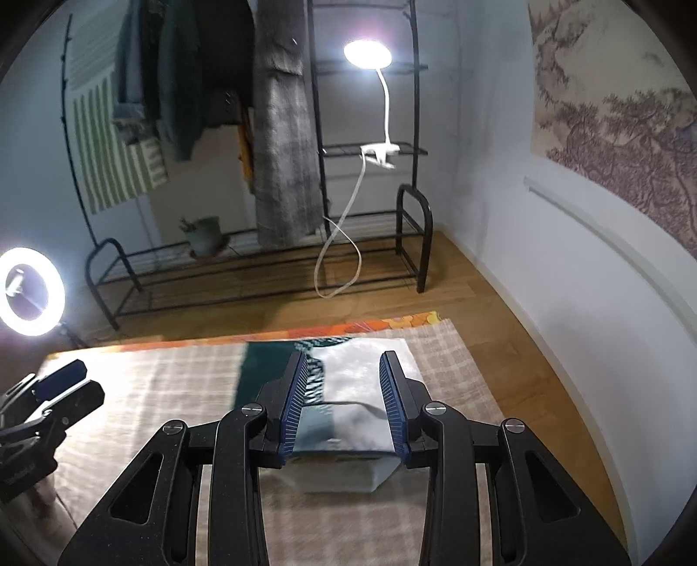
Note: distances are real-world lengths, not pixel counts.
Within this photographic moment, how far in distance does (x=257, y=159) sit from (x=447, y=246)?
1071mm

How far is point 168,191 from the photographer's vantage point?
109.3 cm

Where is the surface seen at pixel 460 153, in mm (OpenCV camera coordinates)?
(577, -677, 1111)

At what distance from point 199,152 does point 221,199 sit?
10.82 inches

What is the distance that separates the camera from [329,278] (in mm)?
1137

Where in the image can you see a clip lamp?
[366,55]

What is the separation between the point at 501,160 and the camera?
0.82m

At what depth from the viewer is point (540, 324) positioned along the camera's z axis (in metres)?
0.76

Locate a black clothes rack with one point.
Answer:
(420, 250)

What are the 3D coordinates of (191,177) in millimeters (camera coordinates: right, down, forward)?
(-754, -558, 1085)

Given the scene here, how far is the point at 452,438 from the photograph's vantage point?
2.43 inches

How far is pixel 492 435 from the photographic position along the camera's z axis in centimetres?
6.5

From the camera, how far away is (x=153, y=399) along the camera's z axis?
0.36 m

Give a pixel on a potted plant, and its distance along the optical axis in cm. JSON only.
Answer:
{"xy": [203, 235], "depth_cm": 86.6}

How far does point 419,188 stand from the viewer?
1281mm

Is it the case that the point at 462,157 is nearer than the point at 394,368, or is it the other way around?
the point at 394,368

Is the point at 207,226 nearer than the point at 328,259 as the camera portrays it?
Yes

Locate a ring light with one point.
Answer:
(30, 292)

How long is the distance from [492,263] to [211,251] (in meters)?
1.16

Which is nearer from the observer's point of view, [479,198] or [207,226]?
[207,226]

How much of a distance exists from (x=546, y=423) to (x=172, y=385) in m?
0.94
